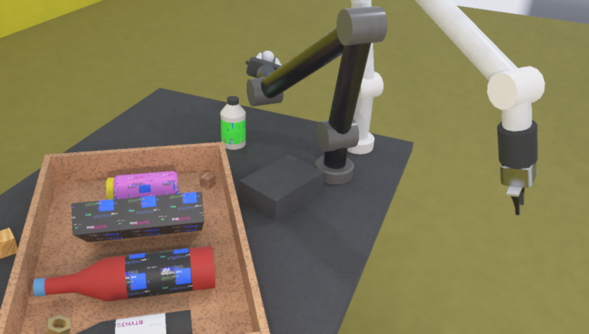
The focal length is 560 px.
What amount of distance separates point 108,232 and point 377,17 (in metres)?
0.647

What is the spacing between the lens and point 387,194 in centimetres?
130.9

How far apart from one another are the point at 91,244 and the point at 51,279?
16.4 cm

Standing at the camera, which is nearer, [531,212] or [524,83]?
[524,83]

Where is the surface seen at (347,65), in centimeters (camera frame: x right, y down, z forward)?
(11.0, -21.1, 115.4)

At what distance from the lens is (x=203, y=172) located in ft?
4.427

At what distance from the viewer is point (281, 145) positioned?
1481 millimetres

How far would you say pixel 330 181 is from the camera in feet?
4.349

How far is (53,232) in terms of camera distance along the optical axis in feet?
3.724

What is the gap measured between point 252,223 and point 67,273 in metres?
0.377

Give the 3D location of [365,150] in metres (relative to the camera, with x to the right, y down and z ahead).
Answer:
(0.186, -0.043, 1.454)

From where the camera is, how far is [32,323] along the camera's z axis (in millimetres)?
932

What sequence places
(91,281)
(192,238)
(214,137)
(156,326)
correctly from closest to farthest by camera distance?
(156,326) < (91,281) < (192,238) < (214,137)

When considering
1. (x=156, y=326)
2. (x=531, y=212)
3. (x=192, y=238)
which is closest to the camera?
(x=156, y=326)

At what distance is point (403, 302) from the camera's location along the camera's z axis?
74.28 inches

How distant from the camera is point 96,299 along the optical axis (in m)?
0.985

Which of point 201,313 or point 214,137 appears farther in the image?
point 214,137

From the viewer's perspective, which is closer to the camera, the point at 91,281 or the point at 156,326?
the point at 156,326

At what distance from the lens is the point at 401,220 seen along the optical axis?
227.6 centimetres

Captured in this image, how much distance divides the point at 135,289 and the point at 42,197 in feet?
1.103

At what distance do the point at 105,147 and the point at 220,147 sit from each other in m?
0.335

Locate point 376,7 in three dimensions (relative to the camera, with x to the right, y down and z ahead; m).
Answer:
(0.164, -0.318, 1.112)

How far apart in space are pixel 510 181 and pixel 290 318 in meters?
0.464
